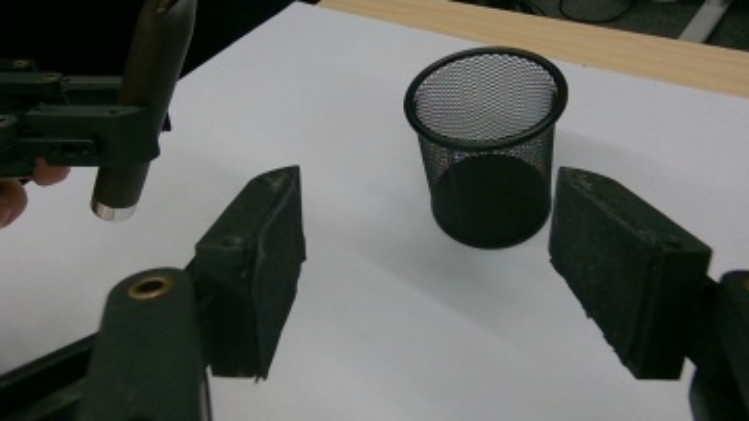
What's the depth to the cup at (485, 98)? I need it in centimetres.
29.6
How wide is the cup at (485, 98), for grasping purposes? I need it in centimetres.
7.5
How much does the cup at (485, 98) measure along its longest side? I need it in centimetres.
12.6
